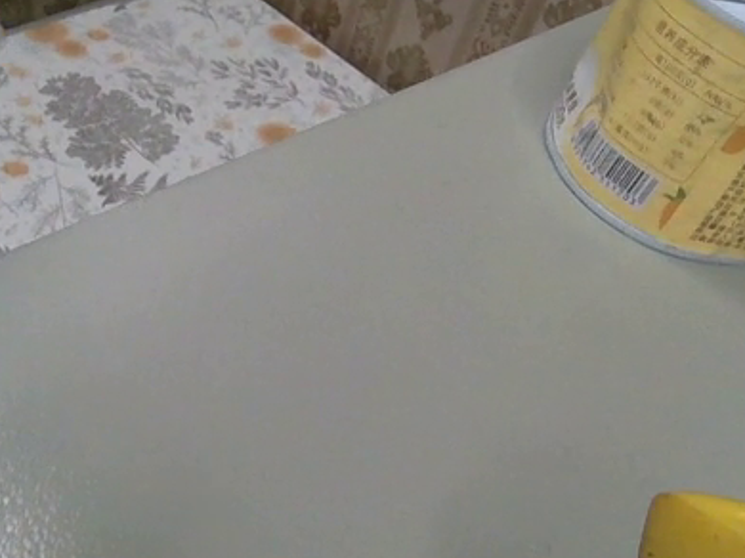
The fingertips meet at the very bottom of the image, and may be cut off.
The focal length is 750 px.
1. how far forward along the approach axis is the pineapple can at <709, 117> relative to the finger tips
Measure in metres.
0.100 metres
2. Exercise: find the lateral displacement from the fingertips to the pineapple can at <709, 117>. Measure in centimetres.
right by 10.4 centimetres
